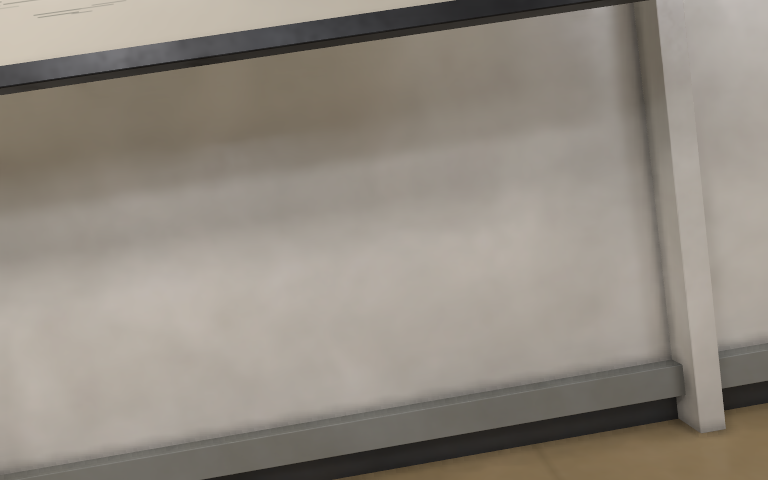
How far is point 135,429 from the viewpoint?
138.6 cm

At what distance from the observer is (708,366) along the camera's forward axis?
4.414 feet

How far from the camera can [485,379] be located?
142.2 cm

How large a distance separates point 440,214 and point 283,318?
57.7 cm

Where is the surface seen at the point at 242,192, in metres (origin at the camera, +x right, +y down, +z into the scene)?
(-0.423, -0.142, 1.347)

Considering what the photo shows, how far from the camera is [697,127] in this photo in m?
1.391

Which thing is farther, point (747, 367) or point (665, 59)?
point (747, 367)

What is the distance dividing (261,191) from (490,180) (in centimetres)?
69.4

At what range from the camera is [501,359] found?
1.420 meters

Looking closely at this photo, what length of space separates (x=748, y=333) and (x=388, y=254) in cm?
118.9

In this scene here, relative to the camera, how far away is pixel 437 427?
1.375 meters

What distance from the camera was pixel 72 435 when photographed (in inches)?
54.29

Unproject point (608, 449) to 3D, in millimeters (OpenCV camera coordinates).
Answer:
(676, 631, 1356)

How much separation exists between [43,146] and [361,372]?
1153 millimetres

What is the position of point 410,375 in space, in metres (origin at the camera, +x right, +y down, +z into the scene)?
(0.083, 0.425, 1.411)

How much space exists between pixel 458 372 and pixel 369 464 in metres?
0.406

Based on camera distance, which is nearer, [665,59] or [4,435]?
[665,59]

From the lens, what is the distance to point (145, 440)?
1390 millimetres

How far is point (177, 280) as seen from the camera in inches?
53.45

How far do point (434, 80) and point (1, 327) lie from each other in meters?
1.490
